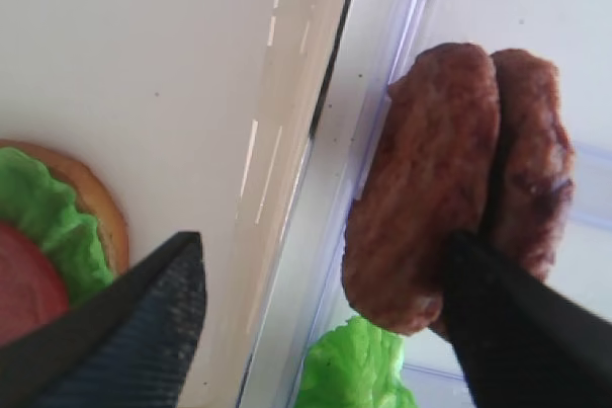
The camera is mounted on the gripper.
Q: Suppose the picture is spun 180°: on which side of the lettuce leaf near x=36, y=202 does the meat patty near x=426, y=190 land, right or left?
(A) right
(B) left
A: B
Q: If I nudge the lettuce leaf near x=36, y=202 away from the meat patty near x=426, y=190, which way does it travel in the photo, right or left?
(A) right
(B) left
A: B
